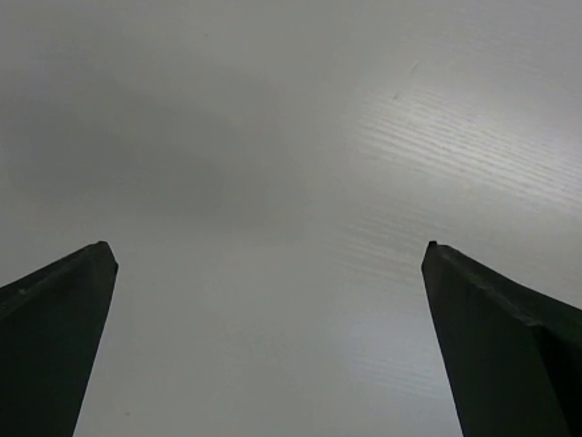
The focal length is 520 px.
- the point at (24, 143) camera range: 316 millimeters.
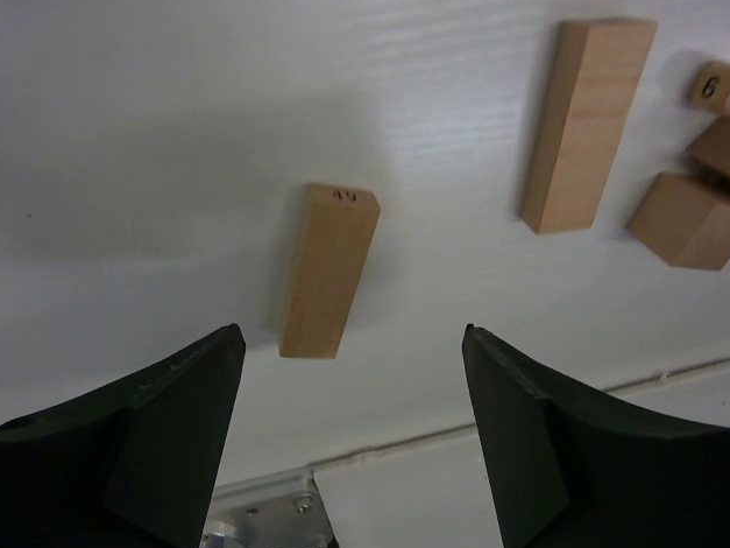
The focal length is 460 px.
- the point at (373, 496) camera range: 298 millimeters.
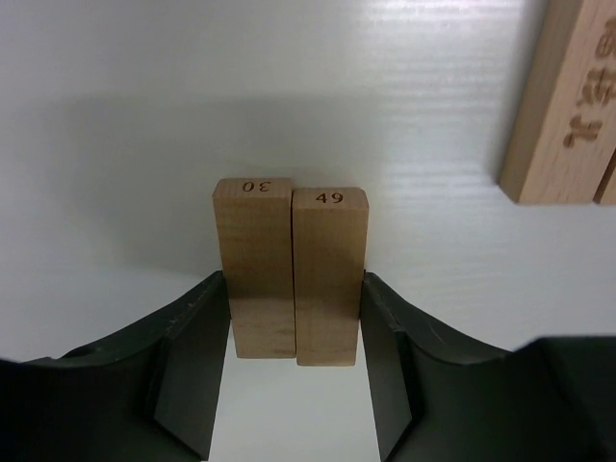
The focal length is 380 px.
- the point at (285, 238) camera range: 125 millimeters.
